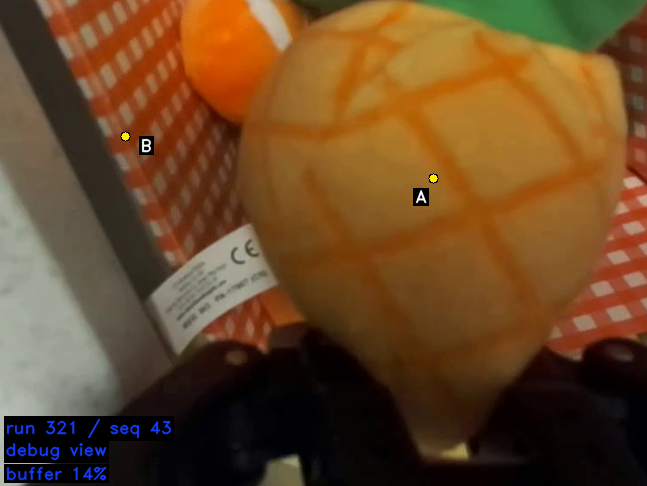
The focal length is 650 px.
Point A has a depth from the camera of 10.9 cm.
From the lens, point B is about 14.5 cm away.
